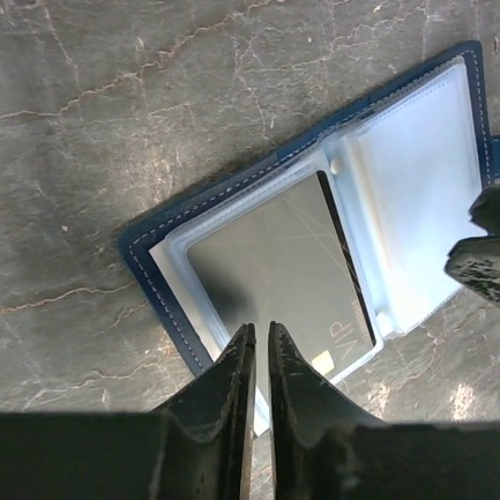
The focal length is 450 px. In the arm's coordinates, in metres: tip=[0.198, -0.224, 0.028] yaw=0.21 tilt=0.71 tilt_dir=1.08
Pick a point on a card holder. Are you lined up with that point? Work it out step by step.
Card holder: at (327, 239)
Spot straight below the gripper: (241, 321)
Offset right in the picture ≈ 0.035 m
Offset up in the picture ≈ 0.026 m
Picture right, in the arm's axes = (cos(yaw), sin(yaw)) = (cos(0.21), sin(0.21)) = (0.978, 0.208)
Picture up, in the arm's axes = (-sin(yaw), cos(yaw)) = (-0.208, 0.978)
Move = offset right × picture right + offset up × picture up = 0.035 × (0.978, 0.208) + 0.026 × (-0.208, 0.978) = (0.029, 0.033) m
Target = tip + move = (0.198, -0.224) + (0.029, 0.033) = (0.227, -0.191) m
Distance to move = √(0.029² + 0.033²) = 0.044 m
Lined up (within 0.02 m)? 0.044 ≥ 0.02, so no
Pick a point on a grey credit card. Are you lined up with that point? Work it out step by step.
Grey credit card: at (276, 265)
Spot straight below the gripper: (241, 321)
Offset right in the picture ≈ 0.014 m
Offset up in the picture ≈ 0.019 m
Picture right, in the arm's axes = (cos(yaw), sin(yaw)) = (cos(0.21), sin(0.21)) = (0.978, 0.208)
Picture up, in the arm's axes = (-sin(yaw), cos(yaw)) = (-0.208, 0.978)
Move = offset right × picture right + offset up × picture up = 0.014 × (0.978, 0.208) + 0.019 × (-0.208, 0.978) = (0.010, 0.021) m
Target = tip + move = (0.198, -0.224) + (0.010, 0.021) = (0.208, -0.203) m
Distance to move = √(0.010² + 0.021²) = 0.023 m
Lined up (within 0.02 m)? 0.023 ≥ 0.02, so no
